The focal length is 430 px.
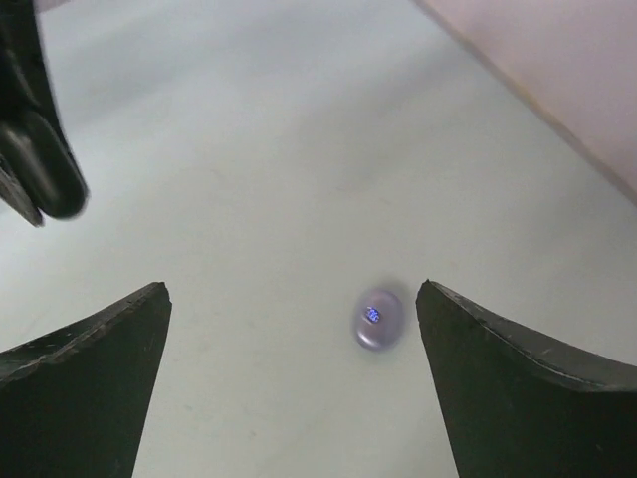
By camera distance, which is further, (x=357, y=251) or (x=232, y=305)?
(x=357, y=251)

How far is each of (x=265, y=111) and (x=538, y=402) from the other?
52.6 cm

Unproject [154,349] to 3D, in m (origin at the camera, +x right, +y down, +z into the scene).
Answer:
(-0.051, 0.034, 0.130)

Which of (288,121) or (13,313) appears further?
(288,121)

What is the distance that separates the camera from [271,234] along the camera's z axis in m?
0.49

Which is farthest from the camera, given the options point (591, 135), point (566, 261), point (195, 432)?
point (591, 135)

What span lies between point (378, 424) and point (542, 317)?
216 mm

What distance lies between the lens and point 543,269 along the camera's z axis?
1.638 feet

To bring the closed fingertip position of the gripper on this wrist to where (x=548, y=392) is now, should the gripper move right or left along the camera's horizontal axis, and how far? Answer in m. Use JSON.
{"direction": "right", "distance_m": 0.049}

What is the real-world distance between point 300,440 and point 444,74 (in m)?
0.50

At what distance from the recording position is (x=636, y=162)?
1.761ft

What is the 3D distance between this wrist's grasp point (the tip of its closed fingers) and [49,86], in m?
0.19

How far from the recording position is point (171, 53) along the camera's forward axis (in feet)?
1.91

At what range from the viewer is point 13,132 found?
207 mm

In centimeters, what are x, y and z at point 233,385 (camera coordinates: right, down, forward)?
(-8.6, 14.8, 42.6)

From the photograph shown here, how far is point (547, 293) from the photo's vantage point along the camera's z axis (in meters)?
0.49

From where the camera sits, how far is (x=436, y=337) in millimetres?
132

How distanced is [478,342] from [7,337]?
49.2cm

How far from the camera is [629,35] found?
1.534ft

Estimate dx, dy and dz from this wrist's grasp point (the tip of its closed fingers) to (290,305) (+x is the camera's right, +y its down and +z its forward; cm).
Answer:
(-2.2, 5.4, 31.2)

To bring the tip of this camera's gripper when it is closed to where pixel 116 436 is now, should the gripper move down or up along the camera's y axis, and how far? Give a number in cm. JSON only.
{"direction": "down", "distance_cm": 3.1}

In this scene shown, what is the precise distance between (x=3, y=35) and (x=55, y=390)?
0.21m

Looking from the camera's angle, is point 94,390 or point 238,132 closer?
point 94,390

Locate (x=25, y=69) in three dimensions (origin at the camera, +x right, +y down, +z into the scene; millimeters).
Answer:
(-152, -88, 212)

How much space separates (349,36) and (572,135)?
1.084 ft

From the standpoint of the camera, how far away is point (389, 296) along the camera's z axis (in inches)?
17.72

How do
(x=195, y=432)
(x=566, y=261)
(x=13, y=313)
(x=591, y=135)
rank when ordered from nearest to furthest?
(x=195, y=432)
(x=13, y=313)
(x=566, y=261)
(x=591, y=135)
